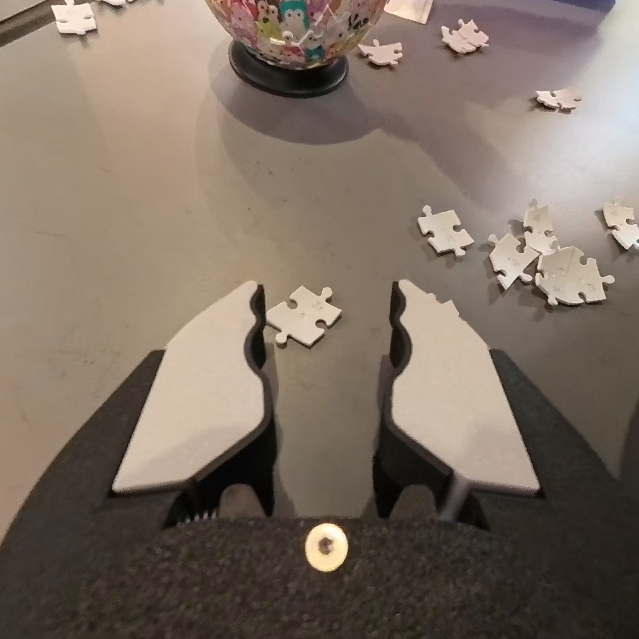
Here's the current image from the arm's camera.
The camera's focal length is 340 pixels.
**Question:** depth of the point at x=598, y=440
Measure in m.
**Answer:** 0.168 meters

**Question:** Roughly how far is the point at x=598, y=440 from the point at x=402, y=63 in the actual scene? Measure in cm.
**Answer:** 30.3 centimeters

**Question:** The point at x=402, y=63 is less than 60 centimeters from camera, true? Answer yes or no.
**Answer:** Yes

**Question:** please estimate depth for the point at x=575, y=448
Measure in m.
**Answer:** 0.066 meters

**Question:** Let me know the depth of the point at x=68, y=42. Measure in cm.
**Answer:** 23.7 centimeters

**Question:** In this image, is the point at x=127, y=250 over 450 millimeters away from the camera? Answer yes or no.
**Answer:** No

